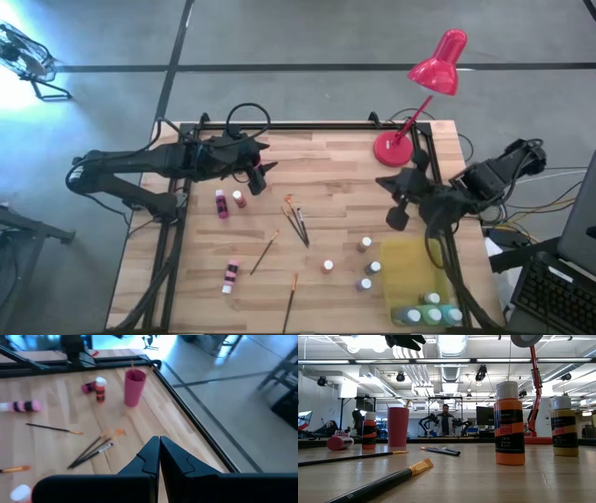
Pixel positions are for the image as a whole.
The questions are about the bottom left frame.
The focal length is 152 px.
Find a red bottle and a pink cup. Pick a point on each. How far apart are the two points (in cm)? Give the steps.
Red bottle: at (99, 390), depth ~ 53.5 cm
Pink cup: at (134, 388), depth ~ 52.4 cm
Offset in the image plane ~ 12.3 cm
Depth offset = 53.5 - 52.4 = 1.1 cm
Distance = sqrt(offset in the image plane**2 + depth offset**2) = sqrt(12.3**2 + 1.1**2) = 12.3 cm
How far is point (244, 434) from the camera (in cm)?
186.7
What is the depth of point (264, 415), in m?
2.225
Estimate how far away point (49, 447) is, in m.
0.434
